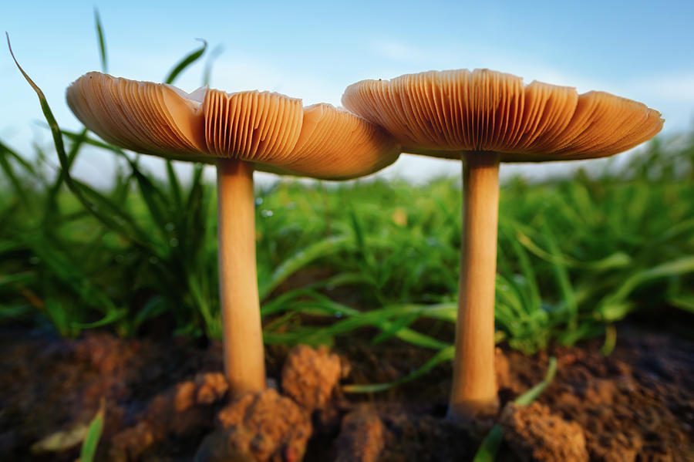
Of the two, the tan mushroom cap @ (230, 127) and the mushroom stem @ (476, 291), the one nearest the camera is the tan mushroom cap.
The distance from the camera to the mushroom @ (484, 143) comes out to 142 mm.
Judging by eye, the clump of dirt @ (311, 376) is 173 mm from the camera.
